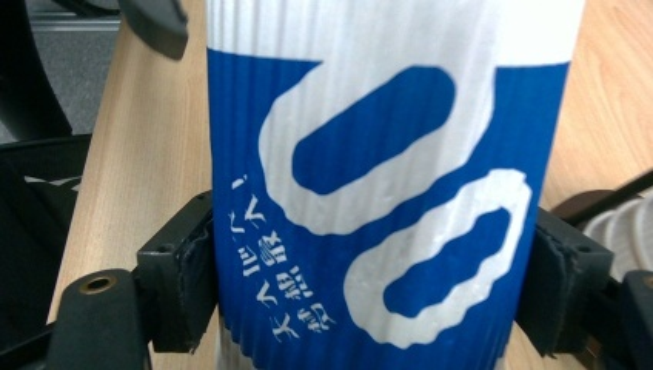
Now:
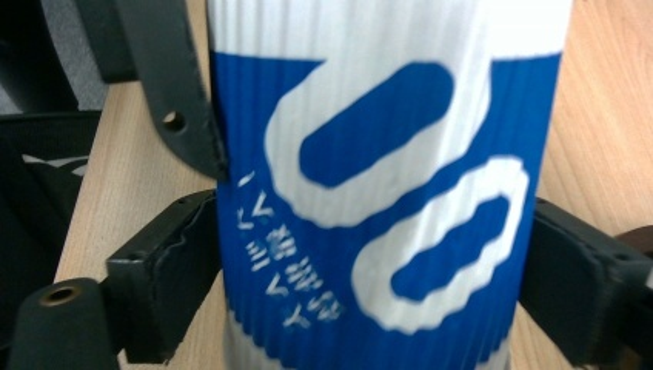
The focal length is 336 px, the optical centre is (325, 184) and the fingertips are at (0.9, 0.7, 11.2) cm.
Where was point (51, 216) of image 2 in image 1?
[52, 227]
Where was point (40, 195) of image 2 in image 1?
[42, 209]
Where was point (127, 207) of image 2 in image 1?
[120, 208]
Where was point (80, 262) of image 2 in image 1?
[81, 258]
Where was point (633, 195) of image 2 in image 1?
[576, 167]
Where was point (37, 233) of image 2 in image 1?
[41, 242]
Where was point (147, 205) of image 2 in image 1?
[138, 205]
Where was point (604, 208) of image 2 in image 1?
[551, 180]
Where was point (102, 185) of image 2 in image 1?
[97, 191]
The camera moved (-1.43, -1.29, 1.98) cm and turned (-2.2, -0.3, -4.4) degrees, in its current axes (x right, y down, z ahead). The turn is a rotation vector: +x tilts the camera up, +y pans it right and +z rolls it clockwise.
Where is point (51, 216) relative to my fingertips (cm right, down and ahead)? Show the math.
In image 1: (52, 227)
Lens distortion: small
With the camera's turn undone = (52, 227) rotated by (2.2, 0.3, 4.4) degrees = (54, 193)
Shift in y = 193 - 216 = -23 px
Pixels from centre = 193 - 184 = 9 px
Depth = (focal length * move down - pixels from centre * move ahead) / shift = (336 * (-1.29) - 9 * 1.98) / (-23) = (-433.44 - 17.82) / (-23) = -451.26 / (-23) = 19.6 cm
Right of the camera ~ -16.2 cm
Down from the camera ~ 1.9 cm
Offset = (right, down, depth) - fingertips = (-16.2, 1.9, 19.6) - (0.9, 0.7, 11.2) = (-17.1, 1.2, 8.4) cm
Between the fingers? no
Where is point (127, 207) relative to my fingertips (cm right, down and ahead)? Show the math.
In image 1: (120, 208)
Lens distortion: small
With the camera's turn undone = (120, 208) rotated by (2.2, 0.3, 4.4) degrees = (122, 179)
Shift in y = 179 - 207 = -28 px
Pixels from centre = 179 - 184 = -5 px
Depth = (focal length * move down - pixels from centre * move ahead) / shift = (336 * (-1.29) - (-5) * 1.98) / (-28) = (-433.44 - (-9.9)) / (-28) = -423.54 / (-28) = 15.1 cm
Right of the camera = (x - centre x) * depth / focal length = (127 - 325) * 15.1 / 336 = -8.9 cm
Down from the camera = (y - centre y) * depth / focal length = (207 - 184) * 15.1 / 336 = 1.0 cm
Offset = (right, down, depth) - fingertips = (-8.9, 1.0, 15.1) - (0.9, 0.7, 11.2) = (-9.8, 0.3, 3.9) cm
Between the fingers? no
